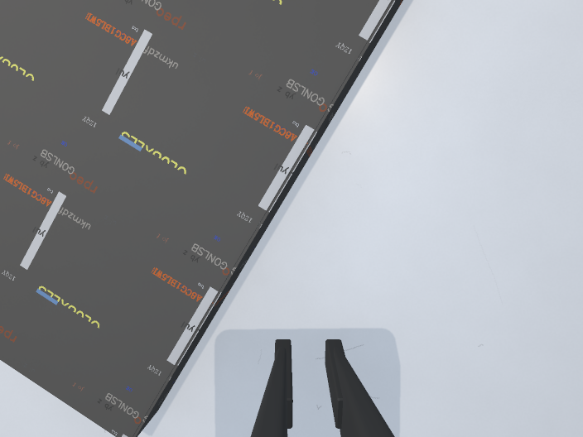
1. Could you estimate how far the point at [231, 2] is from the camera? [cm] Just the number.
14
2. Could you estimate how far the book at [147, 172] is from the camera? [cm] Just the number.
14
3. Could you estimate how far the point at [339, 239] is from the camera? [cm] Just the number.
16
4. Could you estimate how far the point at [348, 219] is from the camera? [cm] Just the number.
16
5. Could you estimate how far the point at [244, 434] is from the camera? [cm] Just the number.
17
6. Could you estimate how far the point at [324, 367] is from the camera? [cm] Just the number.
17
